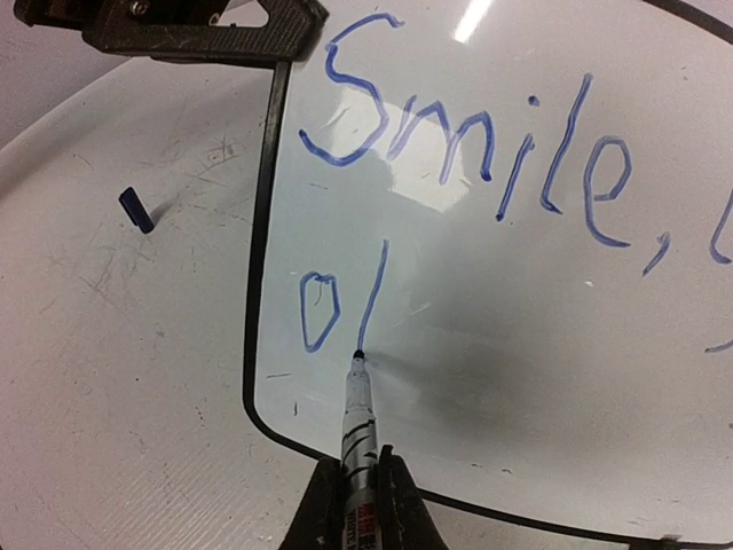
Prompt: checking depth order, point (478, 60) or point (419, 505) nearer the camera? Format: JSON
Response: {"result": "point (419, 505)"}

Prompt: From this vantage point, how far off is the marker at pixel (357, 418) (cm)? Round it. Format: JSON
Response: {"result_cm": 11}

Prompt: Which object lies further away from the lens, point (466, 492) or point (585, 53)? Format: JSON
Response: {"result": "point (466, 492)"}

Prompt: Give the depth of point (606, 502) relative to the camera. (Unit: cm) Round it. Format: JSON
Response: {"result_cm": 13}

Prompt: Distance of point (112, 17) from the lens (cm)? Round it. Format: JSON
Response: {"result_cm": 10}

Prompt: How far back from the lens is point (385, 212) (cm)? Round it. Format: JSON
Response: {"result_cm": 12}

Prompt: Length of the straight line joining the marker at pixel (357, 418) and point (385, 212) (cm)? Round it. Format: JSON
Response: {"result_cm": 6}

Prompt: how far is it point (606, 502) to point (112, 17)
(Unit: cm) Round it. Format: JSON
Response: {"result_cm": 28}

